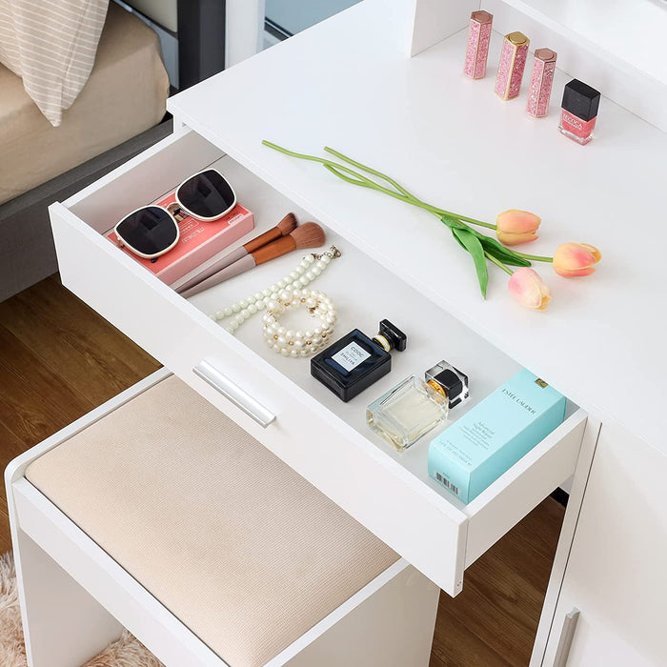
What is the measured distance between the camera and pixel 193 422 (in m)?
1.39

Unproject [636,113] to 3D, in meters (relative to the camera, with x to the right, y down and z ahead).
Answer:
(0.37, -0.27, 1.33)

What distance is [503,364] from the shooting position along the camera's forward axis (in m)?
1.21

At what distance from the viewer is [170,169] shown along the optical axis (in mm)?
1376

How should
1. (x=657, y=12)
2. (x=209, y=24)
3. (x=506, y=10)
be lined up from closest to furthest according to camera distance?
(x=657, y=12) < (x=506, y=10) < (x=209, y=24)

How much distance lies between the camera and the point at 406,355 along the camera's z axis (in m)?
1.23

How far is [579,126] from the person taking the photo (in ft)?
4.17

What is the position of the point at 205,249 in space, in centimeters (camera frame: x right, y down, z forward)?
(-15, -10, 132)

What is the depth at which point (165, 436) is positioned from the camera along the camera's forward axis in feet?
4.51

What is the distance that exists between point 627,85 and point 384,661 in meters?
0.78

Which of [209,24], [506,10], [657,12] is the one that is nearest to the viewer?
[657,12]

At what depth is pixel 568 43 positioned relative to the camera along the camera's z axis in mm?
1359

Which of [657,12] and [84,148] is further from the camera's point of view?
[84,148]

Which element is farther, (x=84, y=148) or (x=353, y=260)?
(x=84, y=148)

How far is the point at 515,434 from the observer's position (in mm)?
1060

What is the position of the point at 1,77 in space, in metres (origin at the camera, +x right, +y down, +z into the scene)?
(-0.55, -0.43, 1.83)

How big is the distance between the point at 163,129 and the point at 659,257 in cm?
112

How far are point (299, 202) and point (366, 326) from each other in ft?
0.53

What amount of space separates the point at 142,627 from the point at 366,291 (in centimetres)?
47

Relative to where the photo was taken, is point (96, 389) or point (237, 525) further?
point (96, 389)

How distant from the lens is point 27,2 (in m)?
1.71

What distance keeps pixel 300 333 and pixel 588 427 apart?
0.33m

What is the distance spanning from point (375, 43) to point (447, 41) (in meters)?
0.09
